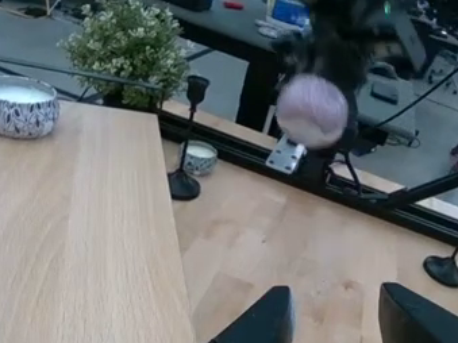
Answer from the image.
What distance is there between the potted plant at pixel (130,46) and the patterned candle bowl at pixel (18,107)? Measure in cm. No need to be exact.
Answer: 29 centimetres
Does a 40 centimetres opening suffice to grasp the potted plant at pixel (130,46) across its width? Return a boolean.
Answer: true
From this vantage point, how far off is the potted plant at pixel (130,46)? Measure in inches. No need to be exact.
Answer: 24 inches
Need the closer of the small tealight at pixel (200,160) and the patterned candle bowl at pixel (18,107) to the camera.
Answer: the patterned candle bowl
